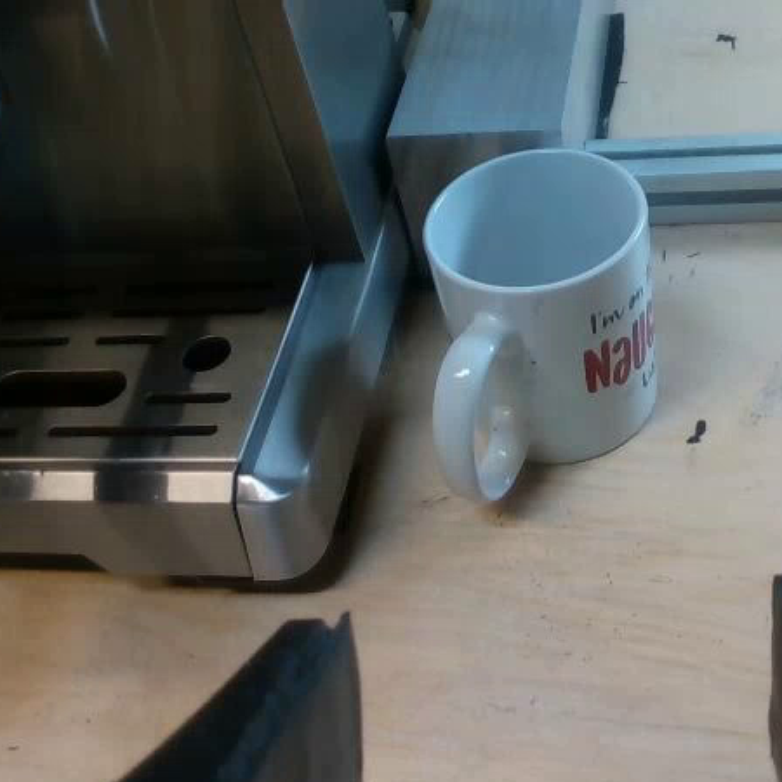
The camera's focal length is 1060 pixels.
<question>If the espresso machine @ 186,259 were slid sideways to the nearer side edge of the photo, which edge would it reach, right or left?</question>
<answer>left</answer>
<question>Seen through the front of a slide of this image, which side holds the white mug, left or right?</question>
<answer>right</answer>
